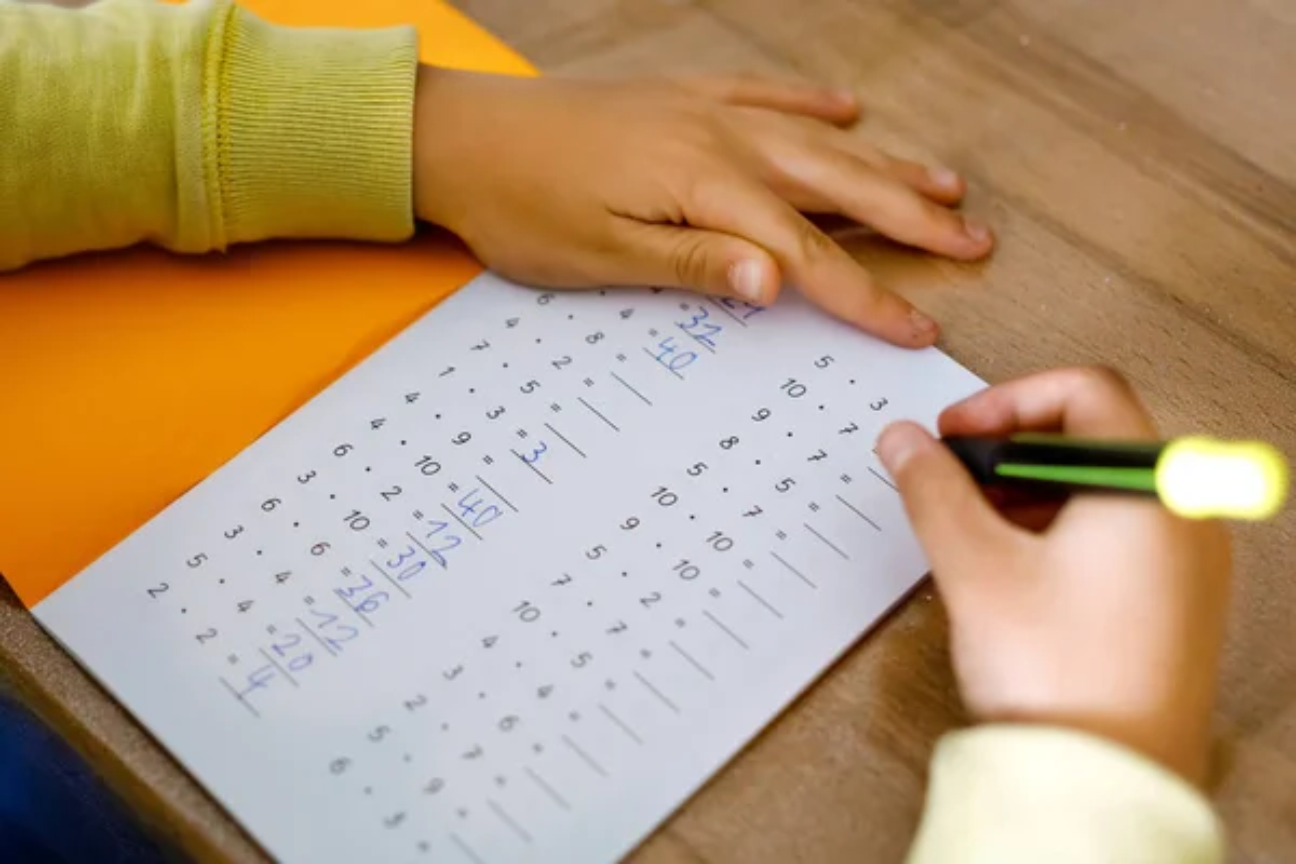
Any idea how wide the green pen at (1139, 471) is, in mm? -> Best guess: 13 mm.
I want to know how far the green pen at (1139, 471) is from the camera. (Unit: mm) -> 518 mm or so.
